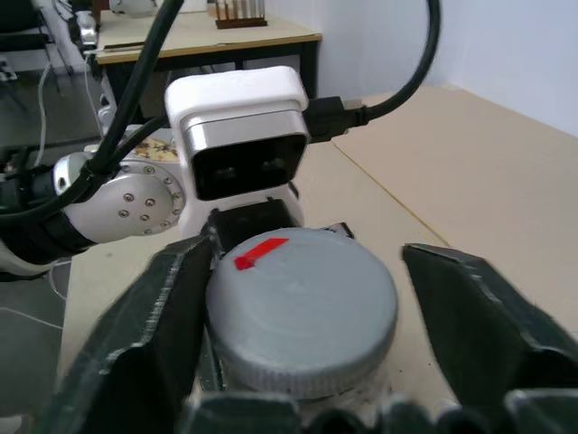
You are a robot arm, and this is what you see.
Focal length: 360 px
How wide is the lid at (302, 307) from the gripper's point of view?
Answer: 4.5 centimeters, roughly.
